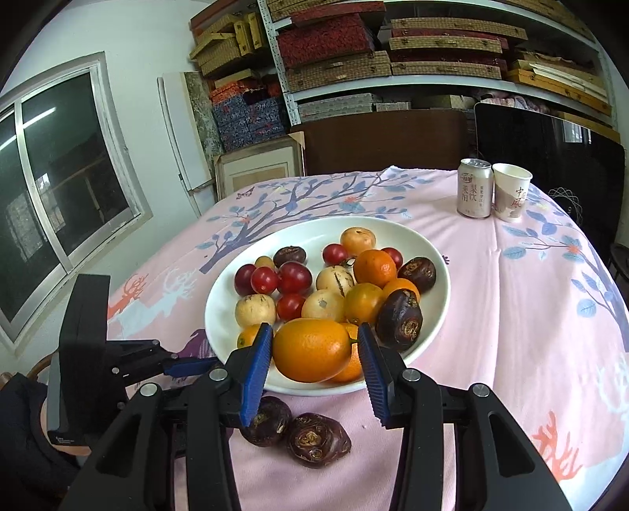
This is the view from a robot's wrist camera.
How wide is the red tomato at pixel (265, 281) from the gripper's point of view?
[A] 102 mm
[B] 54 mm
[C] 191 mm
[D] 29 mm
D
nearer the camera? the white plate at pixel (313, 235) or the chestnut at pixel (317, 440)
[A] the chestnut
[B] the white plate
A
